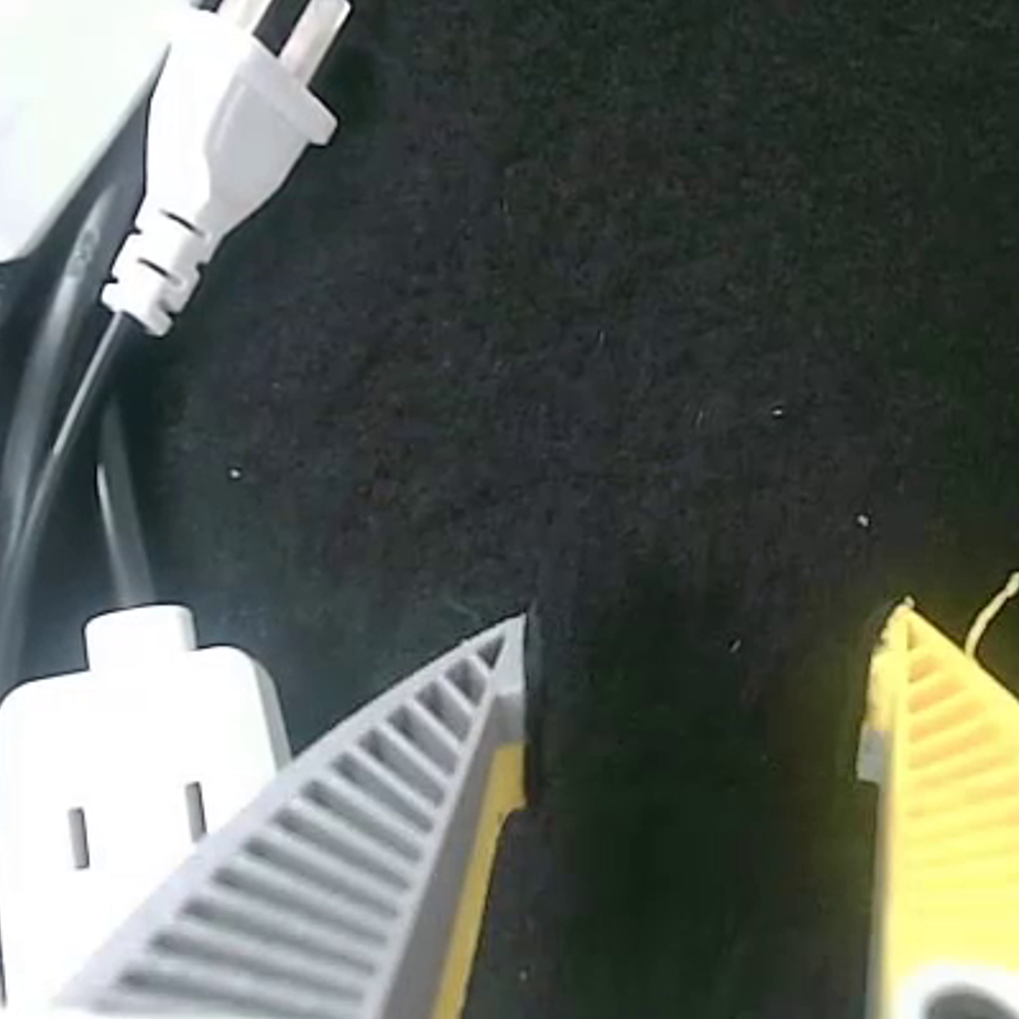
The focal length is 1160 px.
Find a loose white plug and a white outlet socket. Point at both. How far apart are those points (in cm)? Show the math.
Loose white plug: at (231, 128), depth ≈ 14.5 cm
White outlet socket: at (126, 772), depth ≈ 12.5 cm
Difference across the image ≈ 7.5 cm
Depth difference = 14.5 − 12.5 = 2.0 cm
Total distance = √(difference across the image² + depth difference²) = √(7.5² + 2.0²) = 7.8 cm
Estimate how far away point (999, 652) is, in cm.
15.4
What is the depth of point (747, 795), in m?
0.15
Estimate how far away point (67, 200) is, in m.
0.14
